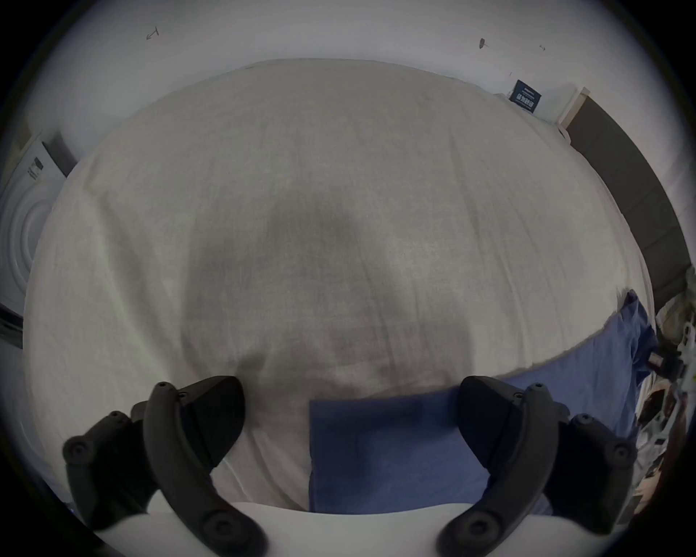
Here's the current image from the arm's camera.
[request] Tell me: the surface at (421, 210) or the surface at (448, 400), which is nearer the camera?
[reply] Going with the surface at (448, 400).
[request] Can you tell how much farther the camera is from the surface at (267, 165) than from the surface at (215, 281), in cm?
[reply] It's 3.2cm farther away.
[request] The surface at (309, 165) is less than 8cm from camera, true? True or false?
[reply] false
